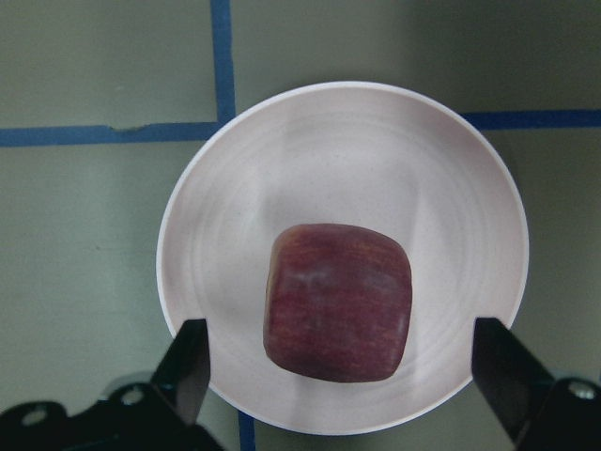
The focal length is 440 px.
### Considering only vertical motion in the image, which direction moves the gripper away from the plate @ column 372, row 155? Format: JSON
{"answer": "down"}

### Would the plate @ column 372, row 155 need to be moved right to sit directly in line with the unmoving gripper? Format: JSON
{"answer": false}

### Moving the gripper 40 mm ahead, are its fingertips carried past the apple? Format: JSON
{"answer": true}

